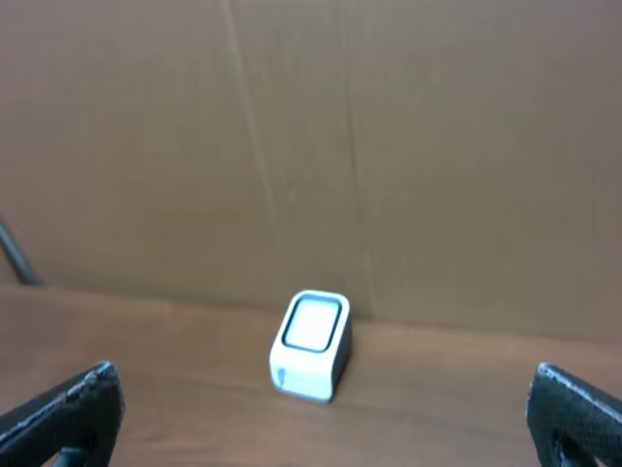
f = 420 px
Q1. Can you tell if the cardboard wall near (456, 155) is more than 900 mm away from the camera? (Y/N)
A1. N

Q2. Give the 3D distance separating the spot at pixel (542, 101) and the cardboard wall near (456, 155). (in mm) A rough figure will do.
A2. 107 mm

Q3. Does the camera see the spot at pixel (306, 94) at a greater distance than the spot at pixel (31, 273)? (Y/N)
A3. N

Q4. Which of the spot at pixel (337, 103) and the spot at pixel (407, 29) is at the greater distance from the camera?
A4. The spot at pixel (337, 103)

Q5. I'd like to know the distance between the spot at pixel (306, 94) and the spot at pixel (31, 273). (in mm) A rough figure will do.
A5. 837 mm

Q6. Assess if the spot at pixel (542, 101) is at a larger distance from the camera than the spot at pixel (587, 397). (Y/N)
A6. Y

